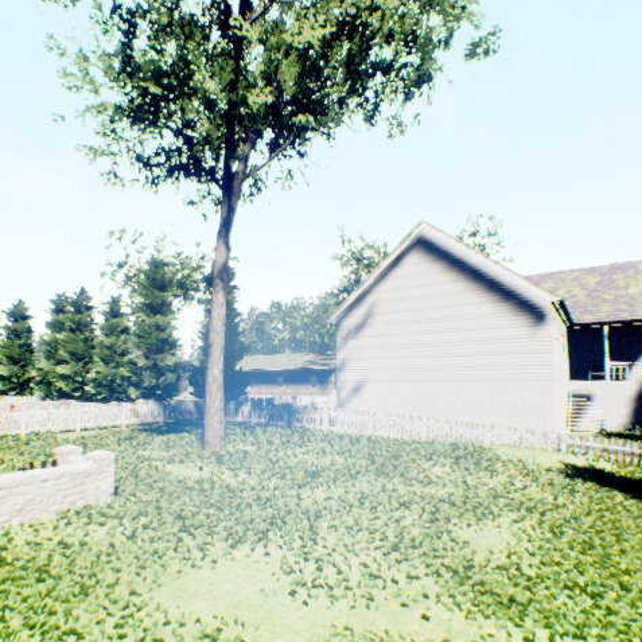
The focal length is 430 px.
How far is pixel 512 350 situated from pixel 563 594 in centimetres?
1476

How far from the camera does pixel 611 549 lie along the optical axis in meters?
7.67

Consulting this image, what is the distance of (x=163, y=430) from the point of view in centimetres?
2226

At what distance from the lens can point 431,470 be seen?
12.3 meters

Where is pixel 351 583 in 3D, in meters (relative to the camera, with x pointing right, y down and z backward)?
(0.42, 3.62, -5.63)

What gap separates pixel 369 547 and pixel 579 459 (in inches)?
461

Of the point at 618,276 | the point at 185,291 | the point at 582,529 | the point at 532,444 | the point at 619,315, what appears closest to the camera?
the point at 582,529

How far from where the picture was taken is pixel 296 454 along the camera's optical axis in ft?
47.4

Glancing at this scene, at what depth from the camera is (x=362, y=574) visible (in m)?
5.82

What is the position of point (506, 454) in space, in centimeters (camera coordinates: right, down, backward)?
(650, 480, -1548)

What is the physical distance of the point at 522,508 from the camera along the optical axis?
31.5 feet

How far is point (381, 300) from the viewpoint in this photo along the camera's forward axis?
23128 millimetres

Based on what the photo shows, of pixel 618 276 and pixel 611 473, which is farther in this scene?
pixel 618 276

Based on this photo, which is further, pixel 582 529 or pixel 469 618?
pixel 582 529

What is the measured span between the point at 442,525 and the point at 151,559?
17.2ft

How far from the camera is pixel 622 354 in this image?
28.2 metres

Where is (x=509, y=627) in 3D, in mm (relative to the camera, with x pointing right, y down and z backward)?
(2228, 3664, -4995)

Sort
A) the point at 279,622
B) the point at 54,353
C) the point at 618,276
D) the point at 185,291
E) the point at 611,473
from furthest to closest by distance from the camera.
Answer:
the point at 185,291
the point at 54,353
the point at 618,276
the point at 611,473
the point at 279,622

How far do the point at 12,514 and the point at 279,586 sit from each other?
203 inches

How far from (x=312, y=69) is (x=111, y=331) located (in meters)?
32.2

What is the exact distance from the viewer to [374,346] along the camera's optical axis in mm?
22990

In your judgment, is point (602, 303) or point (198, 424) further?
point (602, 303)

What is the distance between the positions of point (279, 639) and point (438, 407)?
17.7 metres
